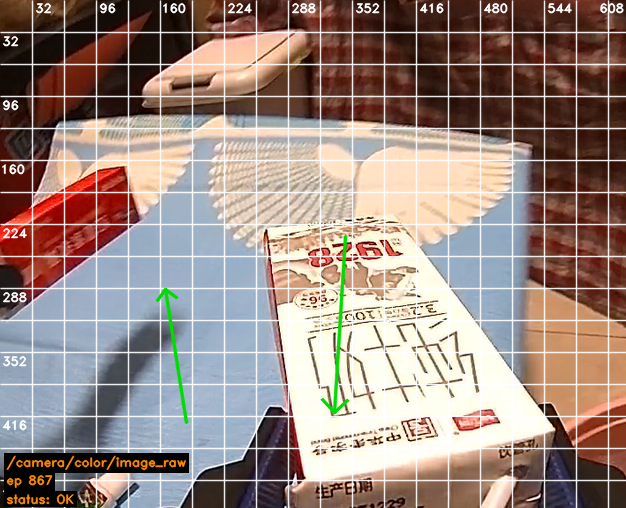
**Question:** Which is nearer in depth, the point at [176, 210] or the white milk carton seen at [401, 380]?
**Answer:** The white milk carton seen at [401, 380]

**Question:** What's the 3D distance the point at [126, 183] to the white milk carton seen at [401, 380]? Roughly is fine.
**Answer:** 0.23 m

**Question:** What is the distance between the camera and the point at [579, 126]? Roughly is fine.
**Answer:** 0.61 m

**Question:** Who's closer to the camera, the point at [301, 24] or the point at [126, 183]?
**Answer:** The point at [126, 183]

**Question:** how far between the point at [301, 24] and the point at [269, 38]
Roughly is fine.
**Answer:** 0.06 m

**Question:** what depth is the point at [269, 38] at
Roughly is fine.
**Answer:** 0.80 m

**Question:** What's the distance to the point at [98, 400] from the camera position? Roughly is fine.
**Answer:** 0.31 m

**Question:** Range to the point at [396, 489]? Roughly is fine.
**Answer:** 0.09 m

